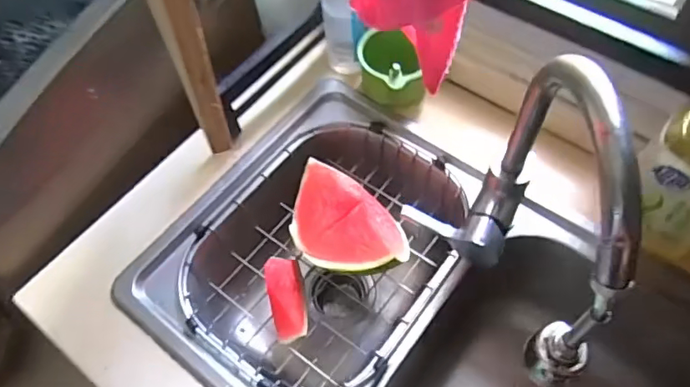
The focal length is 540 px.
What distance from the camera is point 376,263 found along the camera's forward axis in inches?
24.09

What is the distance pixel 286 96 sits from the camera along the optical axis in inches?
31.53

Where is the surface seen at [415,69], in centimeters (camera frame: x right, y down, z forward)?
(9.4, -16.5, 71.9)

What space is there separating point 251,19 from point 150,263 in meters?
0.441

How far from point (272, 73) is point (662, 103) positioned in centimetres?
48.9

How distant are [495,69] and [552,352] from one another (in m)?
0.387

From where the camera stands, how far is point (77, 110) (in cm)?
66.6

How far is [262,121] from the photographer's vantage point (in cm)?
77.4

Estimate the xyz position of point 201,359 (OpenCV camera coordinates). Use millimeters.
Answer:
(-159, 185, 599)

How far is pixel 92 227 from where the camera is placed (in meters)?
0.688

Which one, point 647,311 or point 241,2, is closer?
point 647,311

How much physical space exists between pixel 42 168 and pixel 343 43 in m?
0.431

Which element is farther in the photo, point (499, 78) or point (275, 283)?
point (499, 78)

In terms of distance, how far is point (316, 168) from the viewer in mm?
703

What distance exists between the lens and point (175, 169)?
725mm

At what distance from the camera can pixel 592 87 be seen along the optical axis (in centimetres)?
35.8

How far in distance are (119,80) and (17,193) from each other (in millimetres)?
184

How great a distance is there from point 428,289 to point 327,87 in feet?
1.133

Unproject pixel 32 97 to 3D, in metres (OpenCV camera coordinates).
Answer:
(-0.356, -0.110, 0.615)

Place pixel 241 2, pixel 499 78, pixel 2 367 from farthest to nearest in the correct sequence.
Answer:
pixel 2 367 > pixel 241 2 > pixel 499 78

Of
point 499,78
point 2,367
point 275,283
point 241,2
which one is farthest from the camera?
point 2,367

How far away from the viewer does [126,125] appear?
2.385 ft
